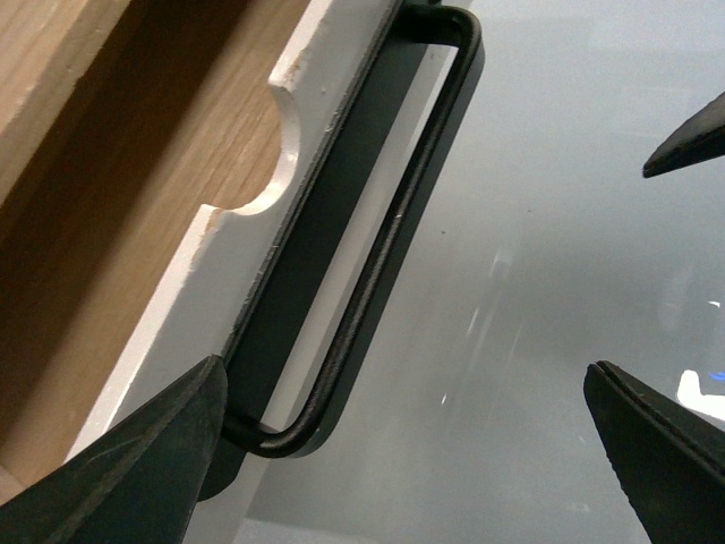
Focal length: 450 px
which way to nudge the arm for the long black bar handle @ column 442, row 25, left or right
Right for the long black bar handle @ column 442, row 25.

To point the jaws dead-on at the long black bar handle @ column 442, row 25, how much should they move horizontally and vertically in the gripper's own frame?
The gripper should go 0.020 m right and 0.067 m up.

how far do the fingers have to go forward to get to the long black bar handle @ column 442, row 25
0.106 m in the pointing direction.

